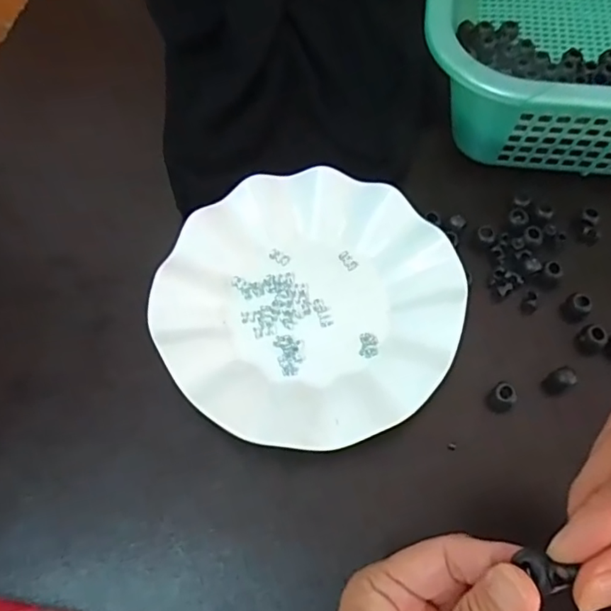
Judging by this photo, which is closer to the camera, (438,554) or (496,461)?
(438,554)

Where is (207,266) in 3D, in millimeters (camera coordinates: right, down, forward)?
(-65, -25, 369)

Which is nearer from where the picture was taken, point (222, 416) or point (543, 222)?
point (222, 416)

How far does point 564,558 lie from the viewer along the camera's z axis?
19.4 centimetres

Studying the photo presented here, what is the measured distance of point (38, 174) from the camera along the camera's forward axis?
408 millimetres

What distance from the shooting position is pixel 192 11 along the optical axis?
15.01 inches

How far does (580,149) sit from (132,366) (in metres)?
0.32

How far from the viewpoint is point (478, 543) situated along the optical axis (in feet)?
0.74

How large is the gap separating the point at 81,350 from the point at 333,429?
171mm

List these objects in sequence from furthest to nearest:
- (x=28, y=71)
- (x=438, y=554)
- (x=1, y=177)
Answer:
(x=28, y=71), (x=1, y=177), (x=438, y=554)

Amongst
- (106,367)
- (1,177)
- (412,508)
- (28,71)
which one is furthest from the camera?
(28,71)

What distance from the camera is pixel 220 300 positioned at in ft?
1.20

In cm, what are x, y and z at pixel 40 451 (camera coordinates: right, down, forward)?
(-15.7, 8.6, 33.3)

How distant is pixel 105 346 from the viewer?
36.2 cm

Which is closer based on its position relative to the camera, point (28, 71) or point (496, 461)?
point (496, 461)

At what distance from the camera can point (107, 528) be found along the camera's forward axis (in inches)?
12.29

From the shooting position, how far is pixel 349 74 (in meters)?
0.39

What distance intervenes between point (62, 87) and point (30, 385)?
25.8 centimetres

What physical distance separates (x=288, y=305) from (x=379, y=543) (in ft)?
0.50

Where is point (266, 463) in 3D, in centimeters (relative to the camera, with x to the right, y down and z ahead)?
(-2.3, 9.2, 32.7)

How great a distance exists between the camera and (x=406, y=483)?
0.32m

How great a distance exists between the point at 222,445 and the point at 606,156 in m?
0.31
